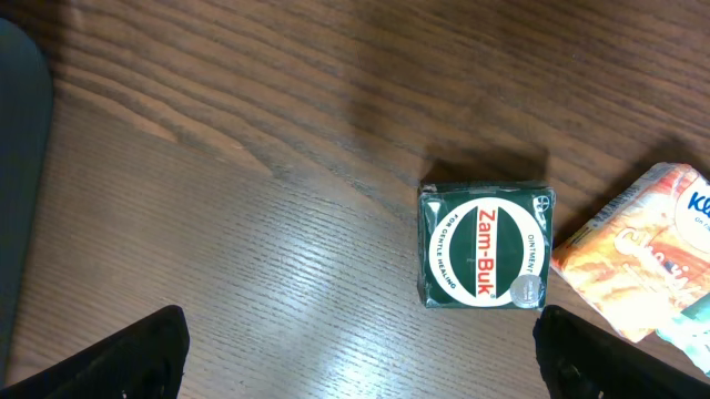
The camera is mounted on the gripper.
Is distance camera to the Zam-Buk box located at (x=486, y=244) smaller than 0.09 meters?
no
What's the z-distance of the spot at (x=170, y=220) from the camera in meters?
Its depth is about 0.218 meters.
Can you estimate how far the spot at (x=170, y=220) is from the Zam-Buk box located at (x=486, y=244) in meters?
0.182 meters or so.
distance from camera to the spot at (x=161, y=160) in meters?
Somewhere near 0.212 meters.
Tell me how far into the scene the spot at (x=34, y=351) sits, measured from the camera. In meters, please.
Estimated at 0.249 meters.
